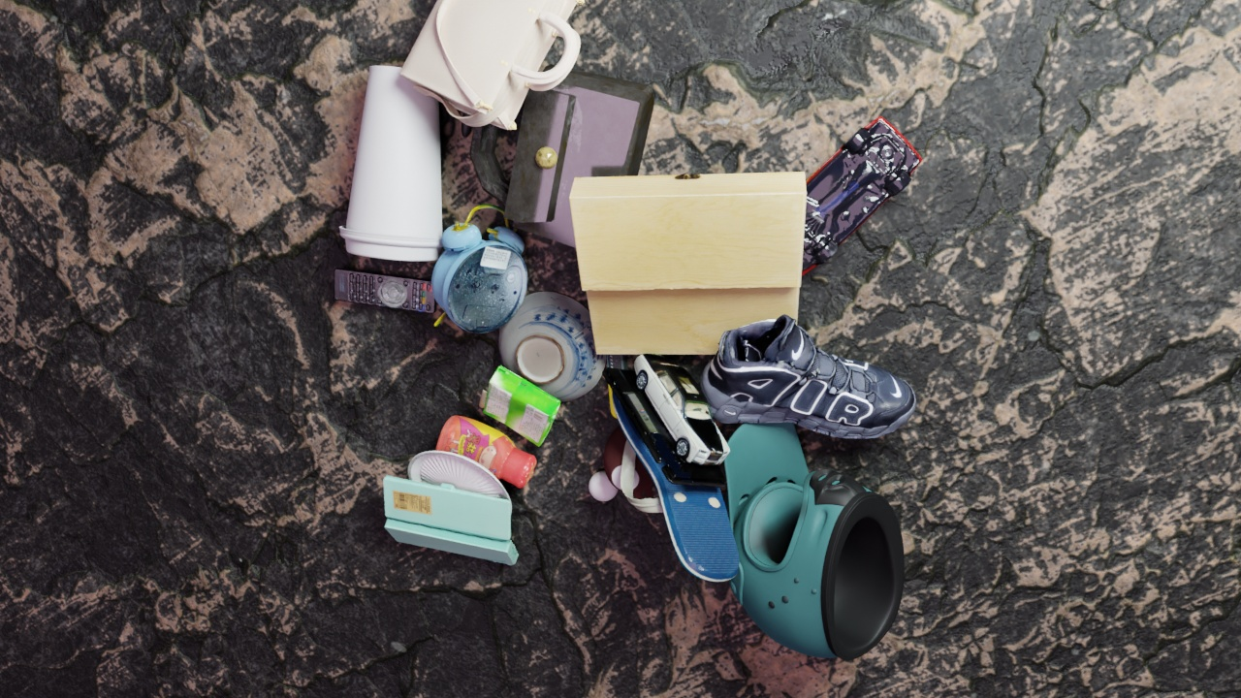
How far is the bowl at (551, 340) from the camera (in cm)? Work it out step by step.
Opposite edges: (507, 321), (601, 378)
Physical size across the line of sight ≈ 14.0 cm
Size in the image = √((601 - 507)² + (378 - 321)²) = 110 px
Focal length ≈ 890 px
Depth = focal length · physical size / size in the image = 890 · 14.0 / 110 = 113.3 cm
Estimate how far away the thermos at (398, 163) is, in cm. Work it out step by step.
Opposite edges: (398, 67), (369, 258)
Physical size across the line of sight ≈ 23.7 cm
Size in the image = √((398 - 369)² + (258 - 67)²) = 193 px
Depth = focal length · physical size / size in the image = 890 · 23.7 / 193 = 109.3 cm
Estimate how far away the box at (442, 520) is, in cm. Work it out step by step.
Opposite edges: (384, 505), (511, 531)
Physical size across the line of sight ≈ 18.1 cm
Size in the image = √((511 - 384)² + (531 - 505)²) = 130 px
Depth = focal length · physical size / size in the image = 890 · 18.1 / 130 = 123.9 cm
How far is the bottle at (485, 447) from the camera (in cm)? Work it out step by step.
Opposite edges: (442, 427), (534, 471)
Physical size across the line of sight ≈ 13.8 cm
Size in the image = √((534 - 442)² + (471 - 427)²) = 102 px
Depth = focal length · physical size / size in the image = 890 · 13.8 / 102 = 120.4 cm
